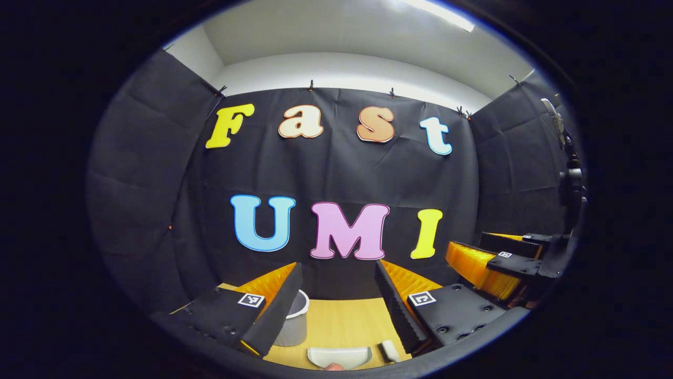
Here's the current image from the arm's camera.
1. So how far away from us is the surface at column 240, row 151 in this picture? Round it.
approx. 40cm
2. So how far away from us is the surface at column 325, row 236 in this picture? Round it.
approx. 40cm
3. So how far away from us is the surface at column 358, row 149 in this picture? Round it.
approx. 41cm
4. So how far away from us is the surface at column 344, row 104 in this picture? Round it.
approx. 42cm
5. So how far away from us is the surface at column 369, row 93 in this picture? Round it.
approx. 42cm
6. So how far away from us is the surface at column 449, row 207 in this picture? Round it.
approx. 42cm
